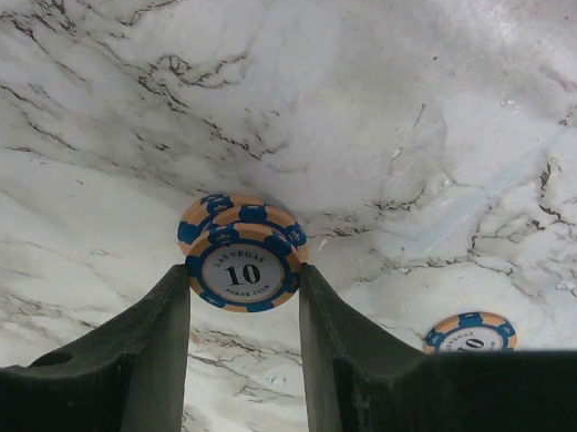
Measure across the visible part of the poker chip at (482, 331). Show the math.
Physical size ≈ 3.8 cm
Opposite edges: (427, 333), (515, 331)
Apparent size = sqrt((515 - 427)^2 + (333 - 331)^2) = 88 px
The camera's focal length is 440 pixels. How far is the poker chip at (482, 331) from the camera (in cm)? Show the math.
Distance = focal length * physical size / apparent size = 440 * 3.8 / 88 = 19.0 cm
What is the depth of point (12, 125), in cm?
14.9
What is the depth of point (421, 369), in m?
0.039
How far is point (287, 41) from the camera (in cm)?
12.8
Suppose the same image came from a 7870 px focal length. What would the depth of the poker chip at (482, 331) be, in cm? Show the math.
Distance = focal length * physical size / apparent size = 7870 * 3.8 / 88 = 339.8 cm
